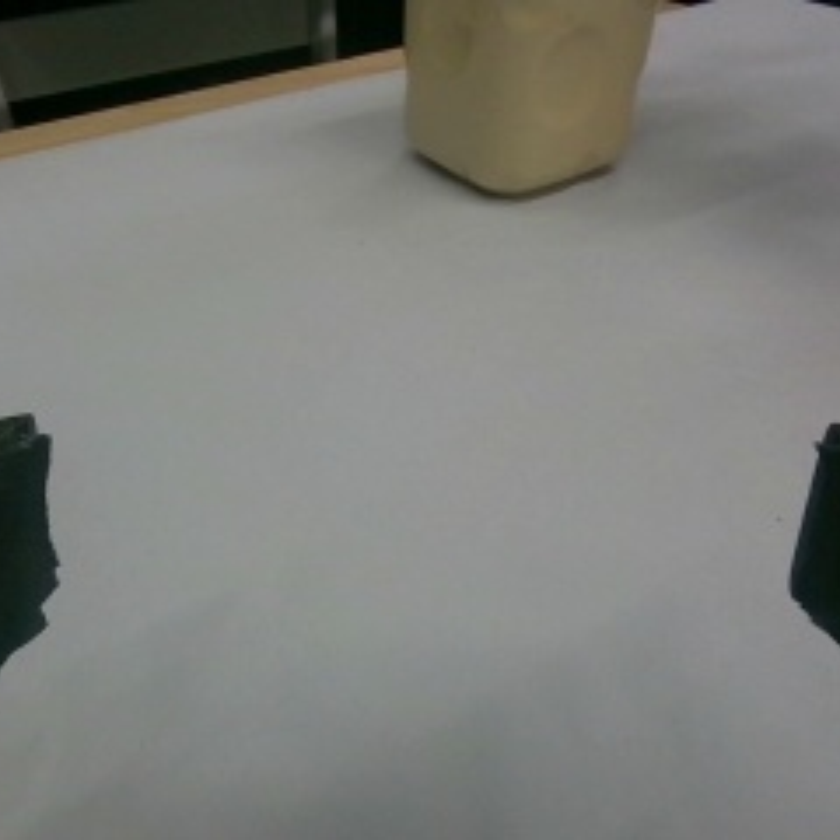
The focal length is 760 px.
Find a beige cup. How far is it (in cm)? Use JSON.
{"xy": [523, 64], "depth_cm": 28.6}
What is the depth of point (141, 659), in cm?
16.7
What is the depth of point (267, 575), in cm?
18.3
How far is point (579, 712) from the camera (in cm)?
15.6
